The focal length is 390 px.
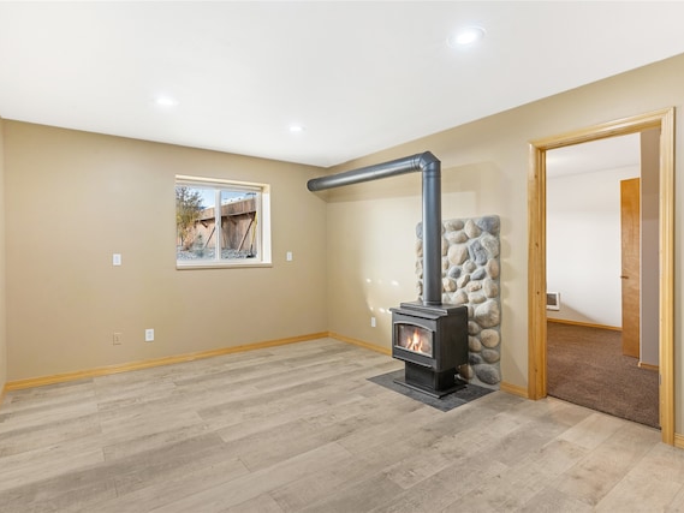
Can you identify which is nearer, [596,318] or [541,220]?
[541,220]

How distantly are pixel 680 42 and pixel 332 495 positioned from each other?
3234mm

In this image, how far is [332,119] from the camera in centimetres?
355

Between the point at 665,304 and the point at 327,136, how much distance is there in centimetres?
310

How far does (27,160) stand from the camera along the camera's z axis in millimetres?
3460

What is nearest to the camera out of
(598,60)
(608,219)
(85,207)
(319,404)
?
(598,60)

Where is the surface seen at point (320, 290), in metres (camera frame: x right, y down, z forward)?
(-0.32, 0.48, 5.54)

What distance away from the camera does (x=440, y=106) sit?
10.8ft

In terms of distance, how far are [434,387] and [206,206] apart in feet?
11.0

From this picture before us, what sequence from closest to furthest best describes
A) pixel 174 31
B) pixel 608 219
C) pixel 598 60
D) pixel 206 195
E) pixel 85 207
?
pixel 174 31
pixel 598 60
pixel 85 207
pixel 206 195
pixel 608 219

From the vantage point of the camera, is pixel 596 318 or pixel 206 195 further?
pixel 596 318

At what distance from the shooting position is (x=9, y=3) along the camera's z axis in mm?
1835

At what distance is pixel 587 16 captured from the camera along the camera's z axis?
6.76 feet

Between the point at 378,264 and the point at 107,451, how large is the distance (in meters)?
3.29

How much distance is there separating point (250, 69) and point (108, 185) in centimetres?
230

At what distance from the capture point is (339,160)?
5151 millimetres

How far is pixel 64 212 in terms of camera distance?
12.0ft

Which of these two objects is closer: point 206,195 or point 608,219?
point 206,195

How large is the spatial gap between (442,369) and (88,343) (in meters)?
3.41

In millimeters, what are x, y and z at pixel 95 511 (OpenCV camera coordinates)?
(-1189, 1229, 1817)

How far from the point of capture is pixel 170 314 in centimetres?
425

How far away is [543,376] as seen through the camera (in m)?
3.33

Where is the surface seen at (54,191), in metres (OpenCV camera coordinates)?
(-2.76, -0.62, 3.60)
